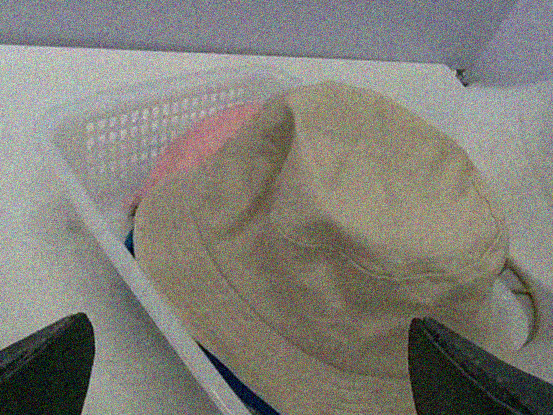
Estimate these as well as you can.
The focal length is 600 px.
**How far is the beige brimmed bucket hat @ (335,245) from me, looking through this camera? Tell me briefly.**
About 29.8 centimeters.

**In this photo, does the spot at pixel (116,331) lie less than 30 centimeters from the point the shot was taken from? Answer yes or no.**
no

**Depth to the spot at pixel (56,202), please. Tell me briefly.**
Maybe 52.0 centimeters.

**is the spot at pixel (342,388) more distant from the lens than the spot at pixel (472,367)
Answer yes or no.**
yes

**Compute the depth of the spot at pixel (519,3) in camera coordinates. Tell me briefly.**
Maybe 90.5 centimeters.

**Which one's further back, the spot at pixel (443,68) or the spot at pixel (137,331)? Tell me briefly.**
The spot at pixel (443,68) is further away.

